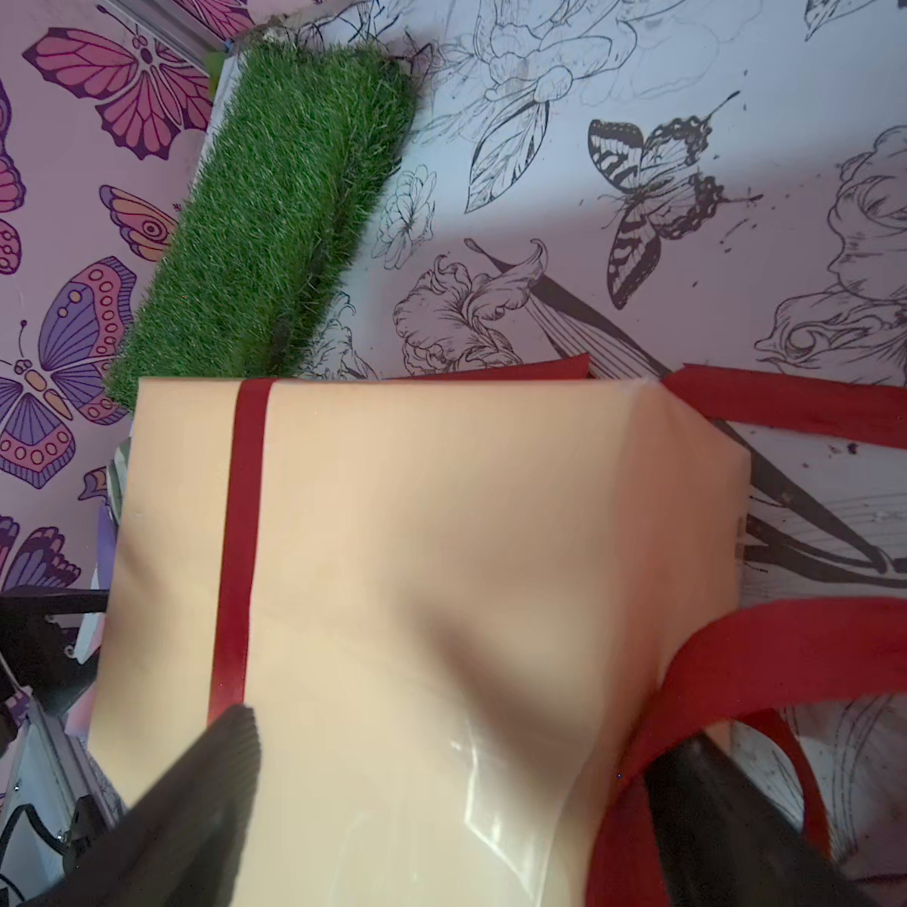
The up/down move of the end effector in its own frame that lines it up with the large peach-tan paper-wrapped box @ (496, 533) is 1 inch up.
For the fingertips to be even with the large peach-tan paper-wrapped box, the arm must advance 1 inch.
